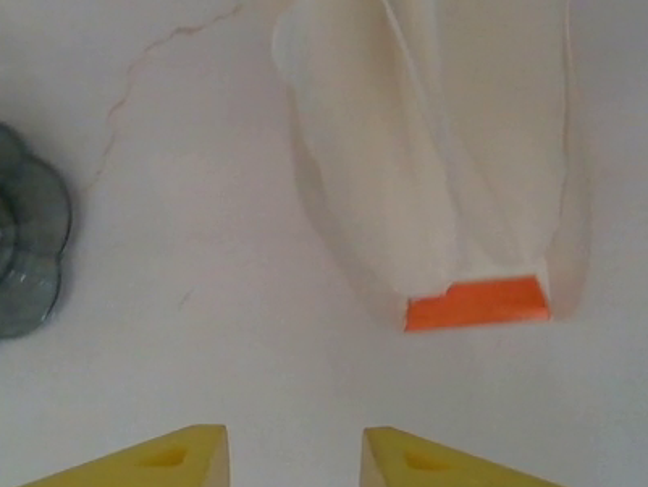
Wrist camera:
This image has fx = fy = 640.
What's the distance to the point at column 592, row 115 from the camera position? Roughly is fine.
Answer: The point at column 592, row 115 sits about 23 cm away.
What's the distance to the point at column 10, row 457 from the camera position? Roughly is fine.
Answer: The point at column 10, row 457 sits about 25 cm away.
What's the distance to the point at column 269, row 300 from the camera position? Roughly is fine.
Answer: The point at column 269, row 300 sits about 24 cm away.
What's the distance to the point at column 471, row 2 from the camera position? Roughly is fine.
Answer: The point at column 471, row 2 sits about 13 cm away.
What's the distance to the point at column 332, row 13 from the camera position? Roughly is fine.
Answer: The point at column 332, row 13 sits about 14 cm away.
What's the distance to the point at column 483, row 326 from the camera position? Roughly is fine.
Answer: The point at column 483, row 326 sits about 23 cm away.
